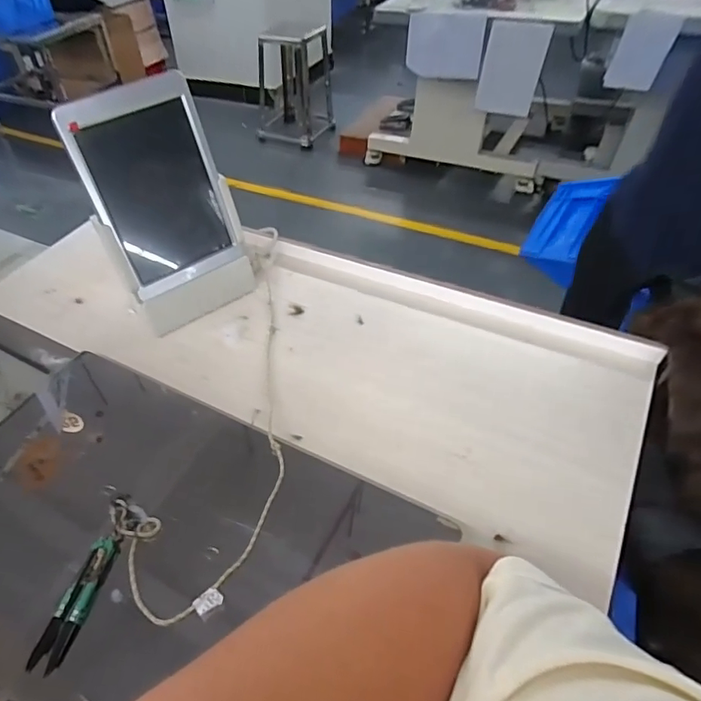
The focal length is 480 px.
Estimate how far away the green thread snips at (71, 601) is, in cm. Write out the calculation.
Edges: (118, 537), (43, 675)
Physical size ≈ 12.5 cm
Apparent size = √((118 − 43)² + (675 − 537)²) = 157 px
Distance = focal length × physical size / apparent size = 480 × 12.5 / 157 = 38.2 cm
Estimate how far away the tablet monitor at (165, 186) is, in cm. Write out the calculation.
Edges: (110, 88), (206, 315)
Physical size ≈ 28.3 cm
Apparent size = √((206 − 110)² + (315 − 88)²) = 246 px
Distance = focal length × physical size / apparent size = 480 × 28.3 / 246 = 55.2 cm
